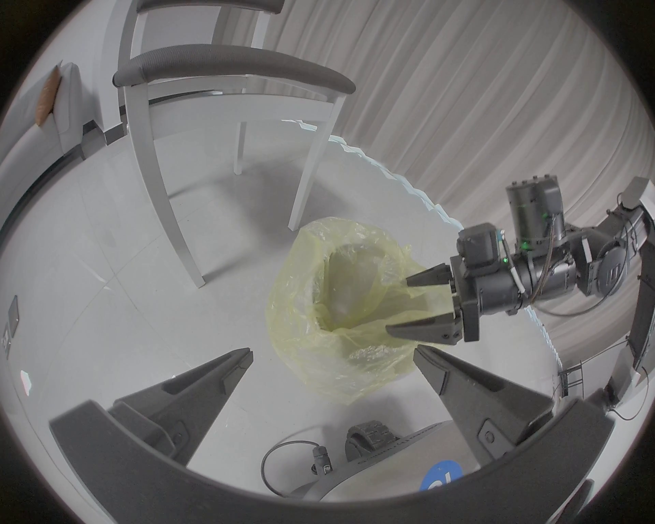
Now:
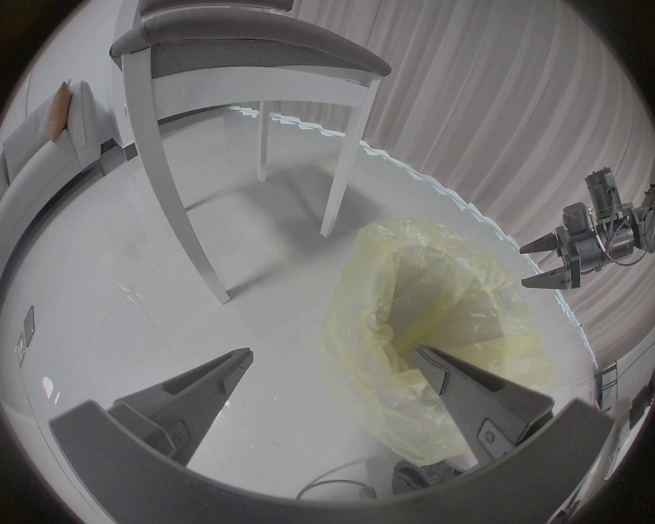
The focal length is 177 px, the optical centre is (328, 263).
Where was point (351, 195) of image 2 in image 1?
[321, 192]
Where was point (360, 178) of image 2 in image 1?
[332, 175]
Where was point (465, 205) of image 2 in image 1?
[432, 205]
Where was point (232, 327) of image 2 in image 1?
[206, 308]
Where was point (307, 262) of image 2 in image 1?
[275, 252]
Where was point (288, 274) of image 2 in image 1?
[257, 262]
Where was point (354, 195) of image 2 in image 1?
[324, 192]
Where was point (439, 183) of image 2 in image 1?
[409, 183]
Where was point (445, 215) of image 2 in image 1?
[410, 214]
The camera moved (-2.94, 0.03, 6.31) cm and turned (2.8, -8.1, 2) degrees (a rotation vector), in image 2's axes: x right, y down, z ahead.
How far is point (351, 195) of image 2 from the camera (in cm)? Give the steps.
In image 1: (321, 192)
Lens distortion: small
Without the rotation = (321, 192) rotated by (-2.8, 8.1, -2) degrees = (344, 201)
Parallax in x = 344 - 351 = -7 px, too small to triangulate
Estimated depth ≈ 70.5 cm
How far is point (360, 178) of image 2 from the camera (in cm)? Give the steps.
In image 1: (332, 175)
Lens distortion: small
Without the rotation = (332, 175) rotated by (-2.8, 8.1, -2) degrees = (354, 184)
Parallax in x = 354 - 360 = -6 px, too small to triangulate
Estimated depth ≈ 82.9 cm
